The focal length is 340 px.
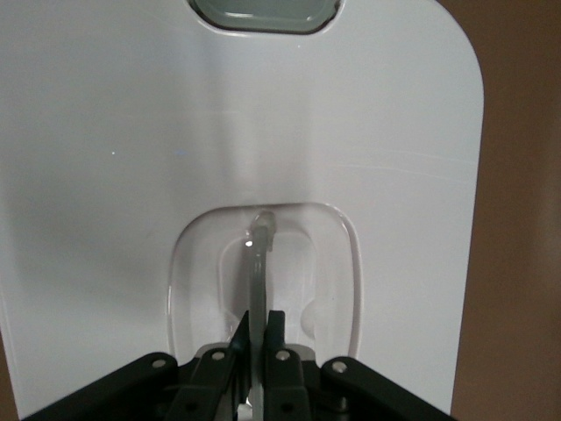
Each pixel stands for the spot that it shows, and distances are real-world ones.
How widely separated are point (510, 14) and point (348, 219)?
327 mm

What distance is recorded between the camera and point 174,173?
5.82 inches

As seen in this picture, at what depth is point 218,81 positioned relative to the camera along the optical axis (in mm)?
141

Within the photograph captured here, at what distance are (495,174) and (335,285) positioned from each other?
0.980 ft

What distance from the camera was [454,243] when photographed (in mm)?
183

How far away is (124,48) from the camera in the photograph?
0.130m

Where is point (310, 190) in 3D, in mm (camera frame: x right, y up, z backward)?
(13, 11, -163)

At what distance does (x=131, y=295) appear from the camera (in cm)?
15.5

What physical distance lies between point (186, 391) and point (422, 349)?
0.498 feet

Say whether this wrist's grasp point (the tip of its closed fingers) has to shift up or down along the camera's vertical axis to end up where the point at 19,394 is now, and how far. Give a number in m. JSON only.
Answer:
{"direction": "down", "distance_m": 0.022}

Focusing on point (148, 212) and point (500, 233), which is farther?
point (500, 233)

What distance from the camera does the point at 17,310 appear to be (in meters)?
0.148

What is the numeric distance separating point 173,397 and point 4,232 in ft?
0.320

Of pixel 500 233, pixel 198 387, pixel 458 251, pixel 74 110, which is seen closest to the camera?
pixel 198 387

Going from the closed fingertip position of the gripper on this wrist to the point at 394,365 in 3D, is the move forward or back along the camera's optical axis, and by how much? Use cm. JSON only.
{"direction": "forward", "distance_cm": 3.3}

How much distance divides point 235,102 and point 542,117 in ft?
1.263

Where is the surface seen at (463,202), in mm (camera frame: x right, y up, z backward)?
(95, 6, -178)

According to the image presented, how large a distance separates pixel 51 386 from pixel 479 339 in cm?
44.7

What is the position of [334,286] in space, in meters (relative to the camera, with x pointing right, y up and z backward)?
(0.027, -0.038, -0.177)

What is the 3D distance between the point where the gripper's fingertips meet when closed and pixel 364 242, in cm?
7.1

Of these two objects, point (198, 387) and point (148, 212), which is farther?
point (148, 212)

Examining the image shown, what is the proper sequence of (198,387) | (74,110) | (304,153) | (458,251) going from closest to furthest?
(198,387) < (74,110) < (304,153) < (458,251)

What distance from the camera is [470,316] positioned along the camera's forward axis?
0.409 metres

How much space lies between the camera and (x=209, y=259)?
16.0 centimetres

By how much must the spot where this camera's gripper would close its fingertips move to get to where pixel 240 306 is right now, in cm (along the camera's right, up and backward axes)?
(-1.1, 1.7, -0.2)

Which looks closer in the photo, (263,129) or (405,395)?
(405,395)

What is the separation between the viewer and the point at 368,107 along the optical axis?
15.8 cm
